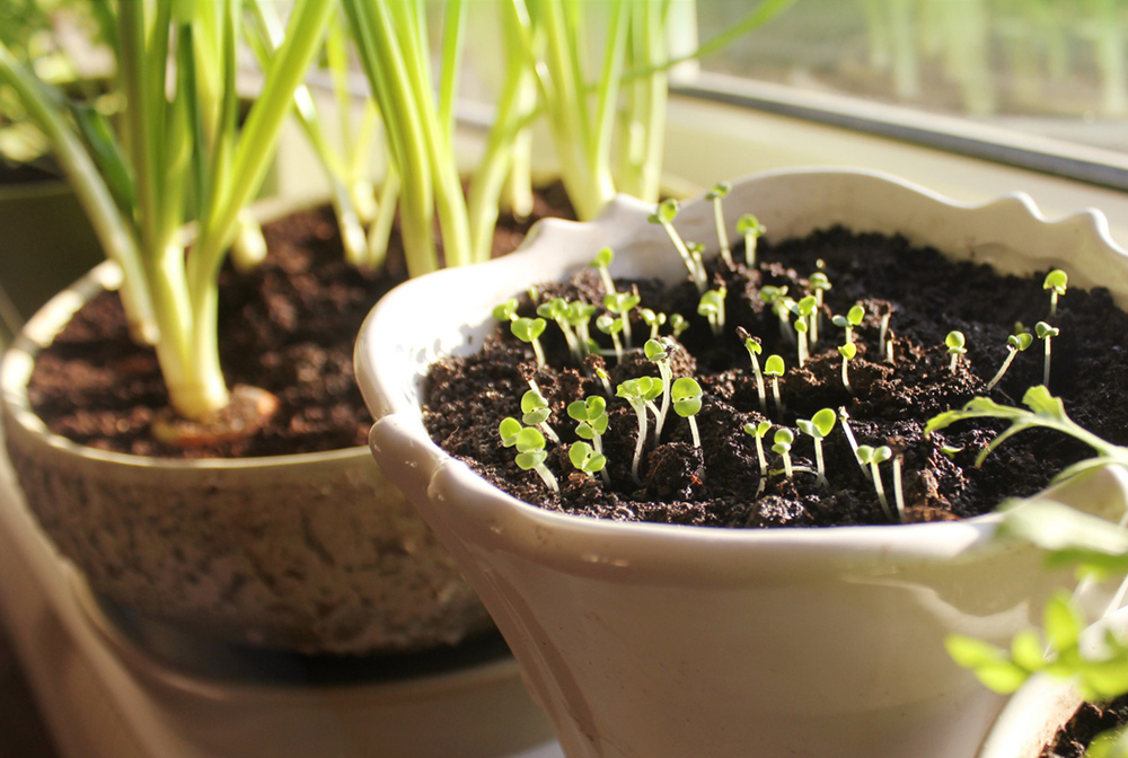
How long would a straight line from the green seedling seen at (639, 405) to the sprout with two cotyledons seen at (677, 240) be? 7.9 centimetres
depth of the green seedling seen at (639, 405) 23.7 centimetres
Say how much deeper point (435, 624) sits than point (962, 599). 13.6 centimetres
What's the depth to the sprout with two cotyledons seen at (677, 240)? 30.4 centimetres
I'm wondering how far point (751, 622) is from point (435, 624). 15.2 centimetres
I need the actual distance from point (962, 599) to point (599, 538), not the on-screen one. 6.0 centimetres
